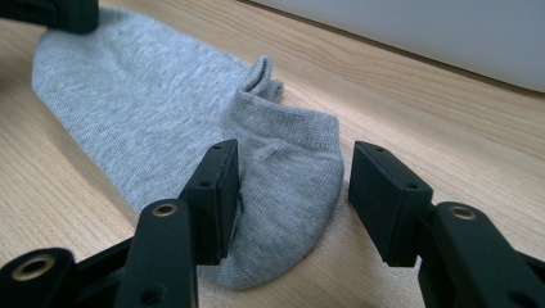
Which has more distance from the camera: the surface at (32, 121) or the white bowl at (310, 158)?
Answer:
No white bowl in view, so I can't say.
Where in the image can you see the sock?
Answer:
(160, 109)
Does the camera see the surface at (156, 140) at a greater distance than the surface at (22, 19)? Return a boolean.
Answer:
false
